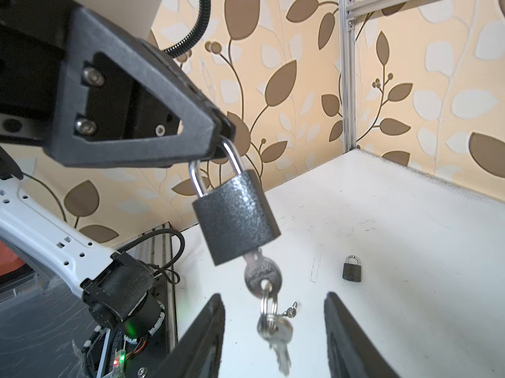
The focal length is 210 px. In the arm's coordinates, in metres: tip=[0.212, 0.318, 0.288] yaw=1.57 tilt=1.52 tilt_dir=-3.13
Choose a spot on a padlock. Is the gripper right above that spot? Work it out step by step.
Padlock: at (236, 216)
Going straight down, the gripper lands at: (272, 304)
Gap right in the image ≈ -0.007 m
Gap up in the image ≈ 0.011 m
Image right, in the arm's axes = (cos(yaw), sin(yaw)) = (cos(1.57), sin(1.57)) = (0.001, 1.000)
Image up, in the arm's axes = (-sin(yaw), cos(yaw)) = (-1.000, 0.001)
Move = gap right × image right + gap up × image up = -0.007 × (0.001, 1.000) + 0.011 × (-1.000, 0.001) = (-0.011, -0.007) m
Goal = tip + move = (0.212, 0.318) + (-0.011, -0.007) = (0.201, 0.311) m
Length of the move = √((-0.011)² + (-0.007)²) = 0.013 m
Lined up (within 0.02 m)? 0.013 < 0.02, so yes
